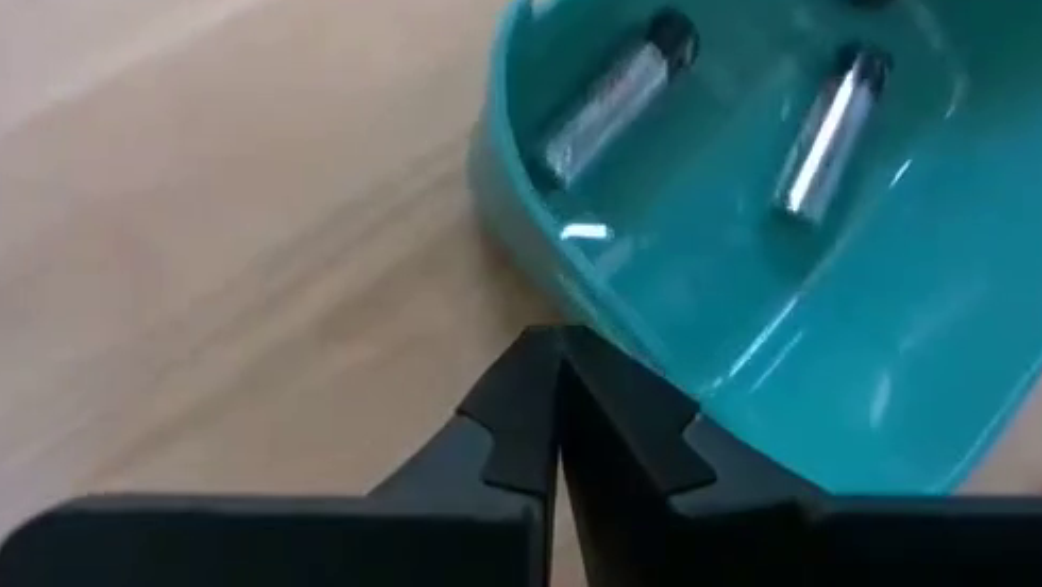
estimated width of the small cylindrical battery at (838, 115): 1.5 cm
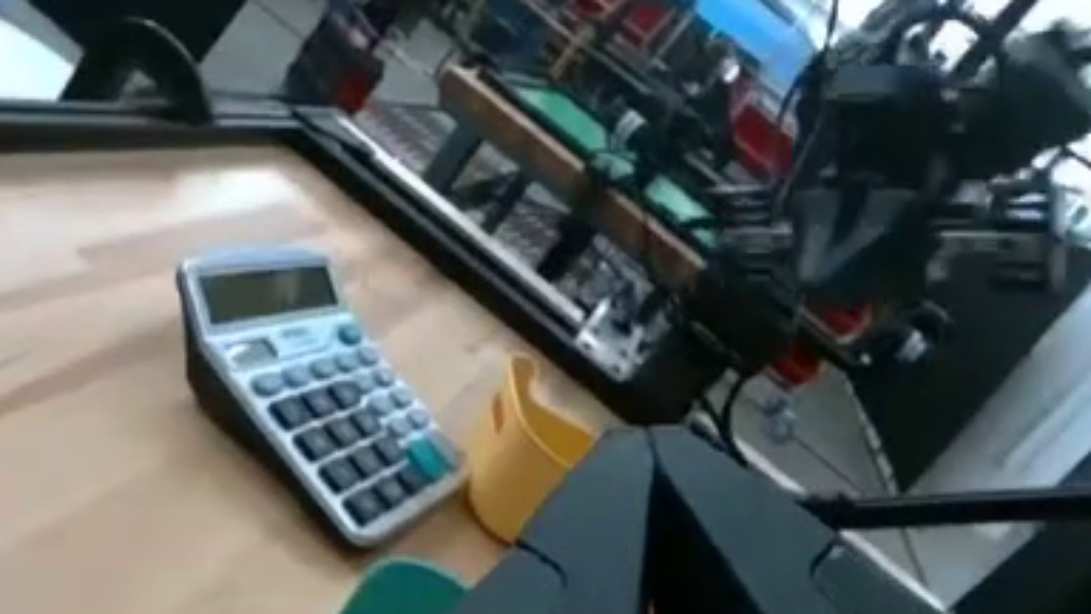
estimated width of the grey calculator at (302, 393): 14.9 cm
